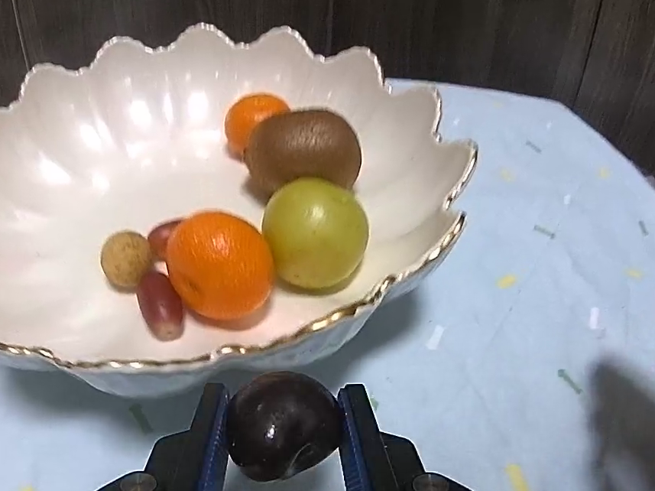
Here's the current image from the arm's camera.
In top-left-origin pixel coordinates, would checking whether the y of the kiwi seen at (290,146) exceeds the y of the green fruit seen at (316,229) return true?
no
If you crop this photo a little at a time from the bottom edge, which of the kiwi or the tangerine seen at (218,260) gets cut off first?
the tangerine
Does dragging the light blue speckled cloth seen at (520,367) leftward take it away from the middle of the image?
no
